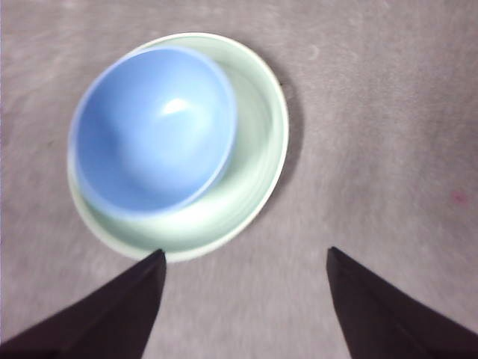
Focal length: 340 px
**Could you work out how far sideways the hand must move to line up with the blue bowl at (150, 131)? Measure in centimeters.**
Left: 9.2 cm.

